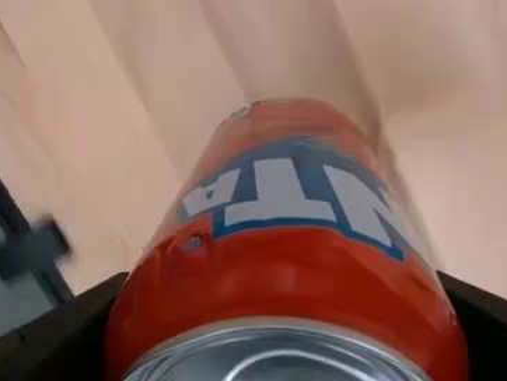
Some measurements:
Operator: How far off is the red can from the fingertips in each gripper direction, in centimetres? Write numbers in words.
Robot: one centimetre to the left, then two centimetres up, then three centimetres back
